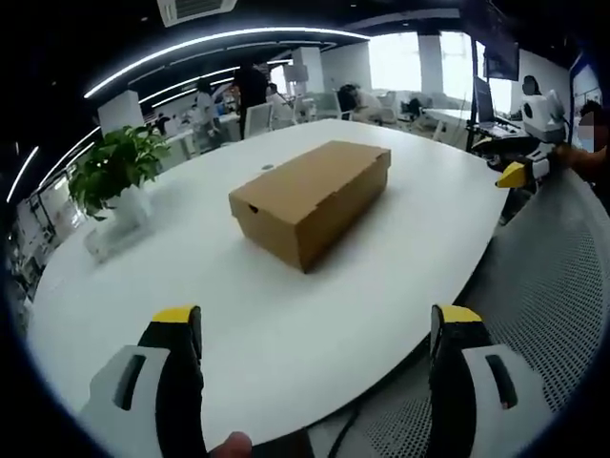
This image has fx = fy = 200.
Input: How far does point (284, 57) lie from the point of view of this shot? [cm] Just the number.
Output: 503.2
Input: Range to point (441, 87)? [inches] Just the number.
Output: 121.6
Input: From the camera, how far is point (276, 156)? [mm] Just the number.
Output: 707
